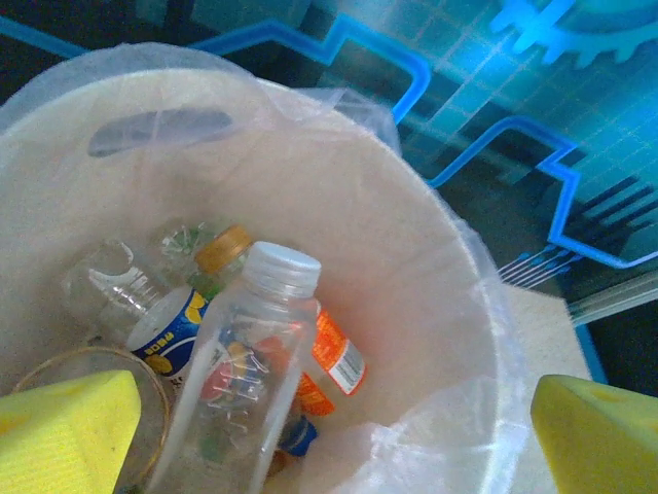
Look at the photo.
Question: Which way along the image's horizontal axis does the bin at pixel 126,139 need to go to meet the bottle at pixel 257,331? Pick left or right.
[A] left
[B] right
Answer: [B] right

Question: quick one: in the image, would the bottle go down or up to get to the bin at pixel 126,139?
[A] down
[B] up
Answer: [B] up

